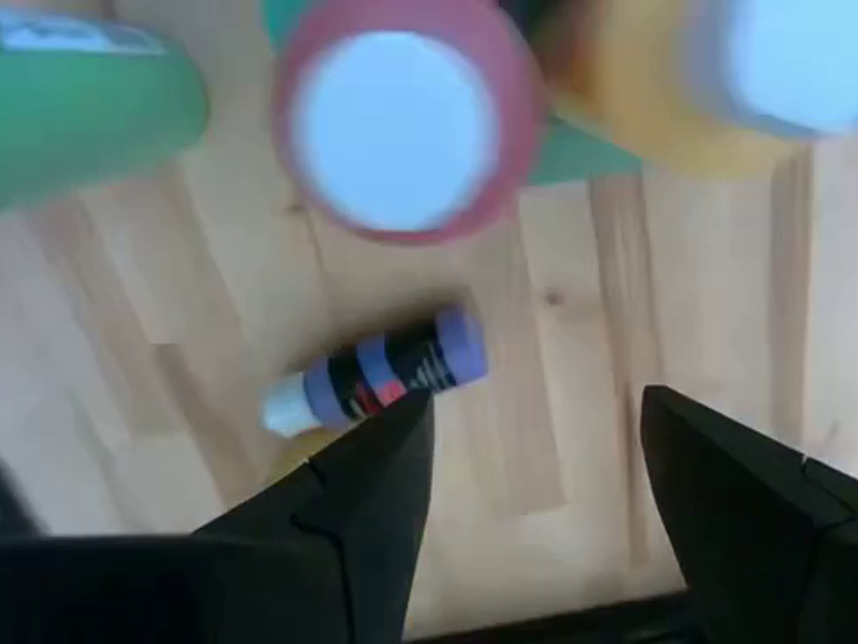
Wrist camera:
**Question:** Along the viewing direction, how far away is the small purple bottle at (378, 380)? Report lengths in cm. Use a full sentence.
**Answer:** The range from the camera to the small purple bottle at (378, 380) is 25.3 centimeters.

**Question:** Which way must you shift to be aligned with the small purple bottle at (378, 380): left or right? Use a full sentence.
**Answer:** To line up with the small purple bottle at (378, 380), the gripper must shift left.

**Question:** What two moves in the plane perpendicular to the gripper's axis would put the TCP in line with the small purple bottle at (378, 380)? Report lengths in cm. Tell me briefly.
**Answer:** Go 6.2 centimeters to the left and 5.9 centimeters down.

